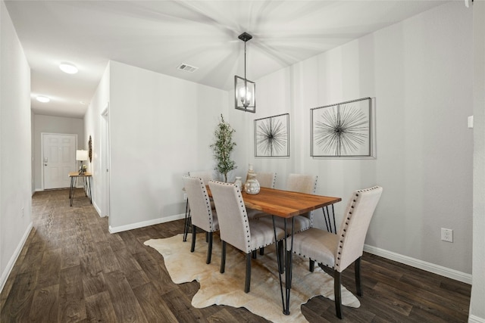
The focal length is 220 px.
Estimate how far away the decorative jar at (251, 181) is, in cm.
244.5
